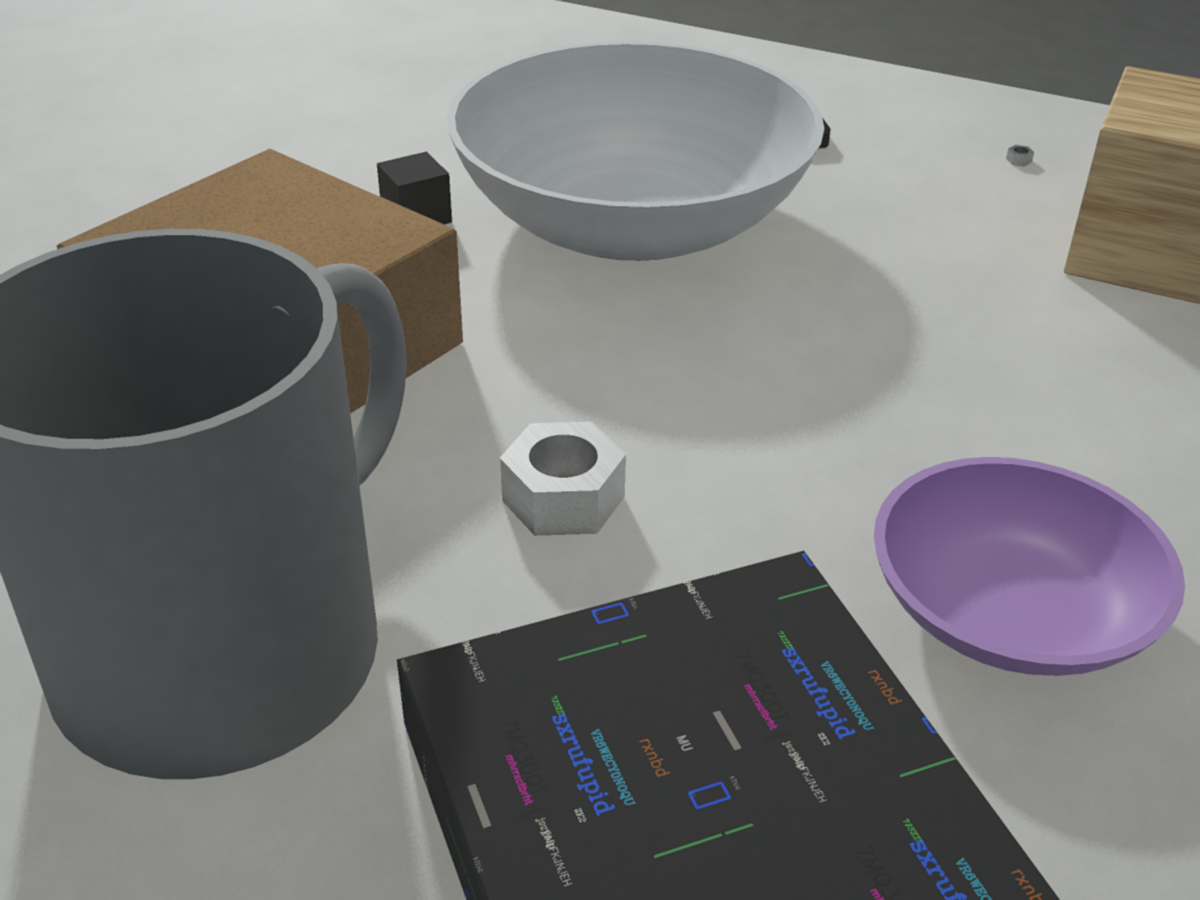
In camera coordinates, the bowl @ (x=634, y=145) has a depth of 23 inches.
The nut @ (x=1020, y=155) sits 23 inches from the camera.
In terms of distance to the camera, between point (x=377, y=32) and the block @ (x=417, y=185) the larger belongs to point (x=377, y=32).
